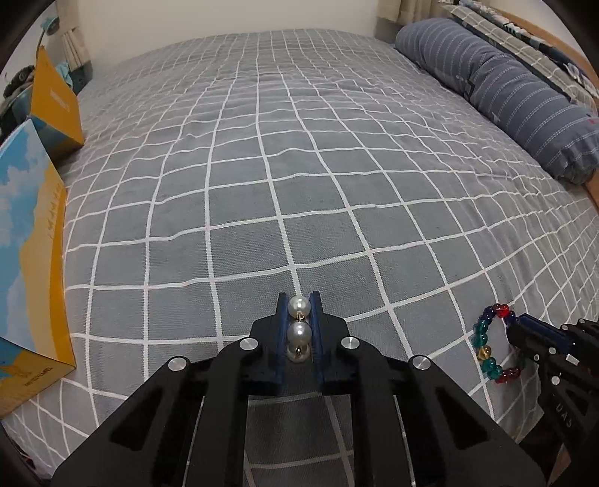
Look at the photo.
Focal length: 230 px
Query: The spot at pixel 192,373 or the spot at pixel 171,144: which one is nearer the camera?
Result: spot at pixel 192,373
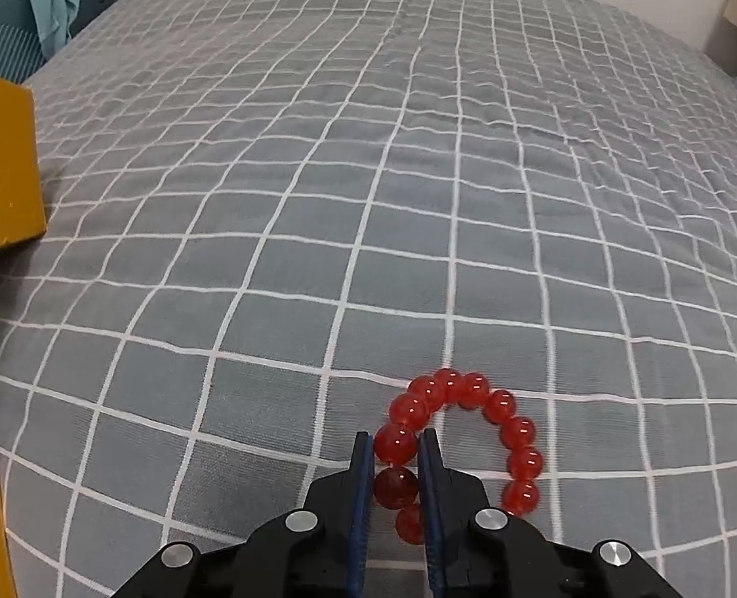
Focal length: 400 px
Query: The spot at pixel 461,331 or the spot at pixel 244,50: which one is nearer the camera?
Result: spot at pixel 461,331
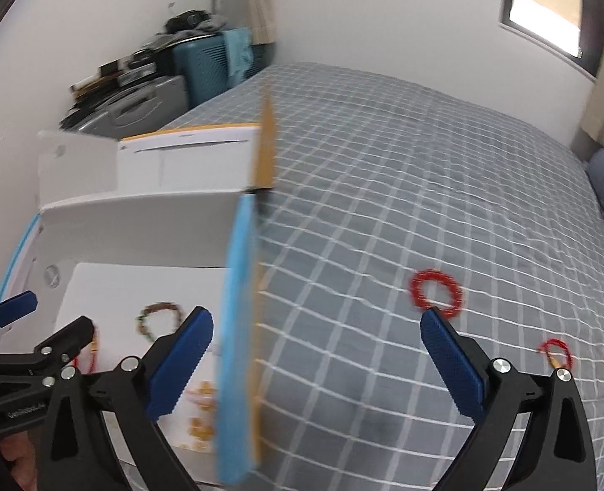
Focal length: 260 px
Query: The spot at pixel 146,156 or the spot at pixel 339,60: which one is nearer the camera?
Result: spot at pixel 146,156
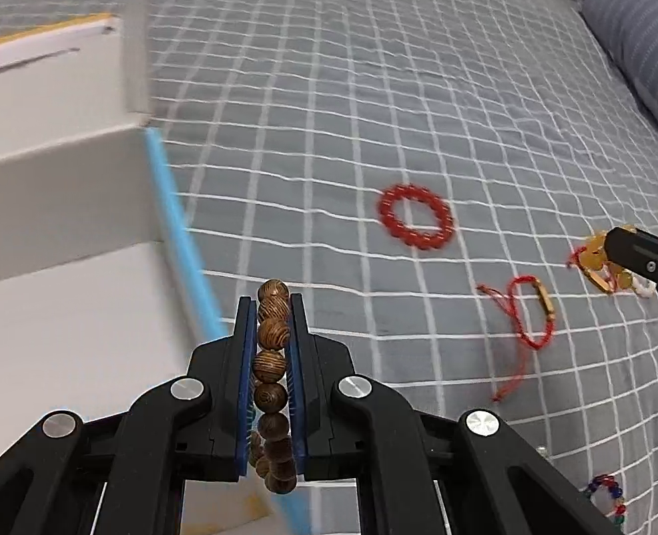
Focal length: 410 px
Query: The spot at pixel 123,243 or the spot at pixel 313,179: which one is nearer the camera?
Result: spot at pixel 123,243
